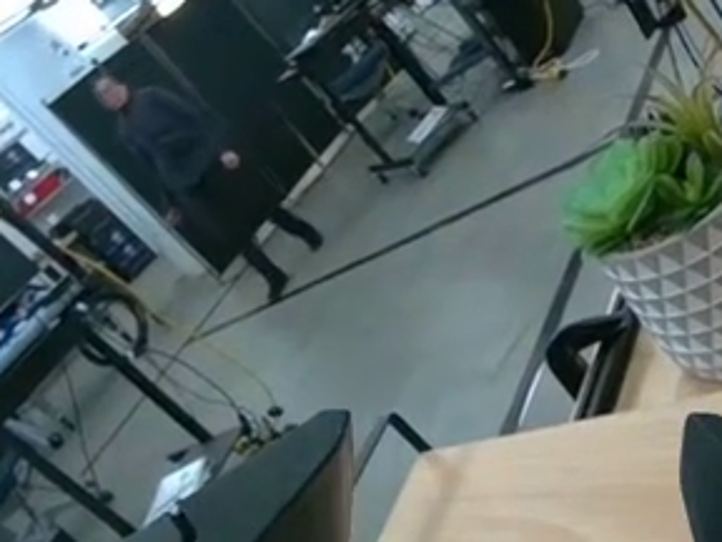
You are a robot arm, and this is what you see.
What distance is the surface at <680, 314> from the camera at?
50.8cm

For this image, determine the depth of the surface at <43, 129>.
477.4cm

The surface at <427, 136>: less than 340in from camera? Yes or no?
yes

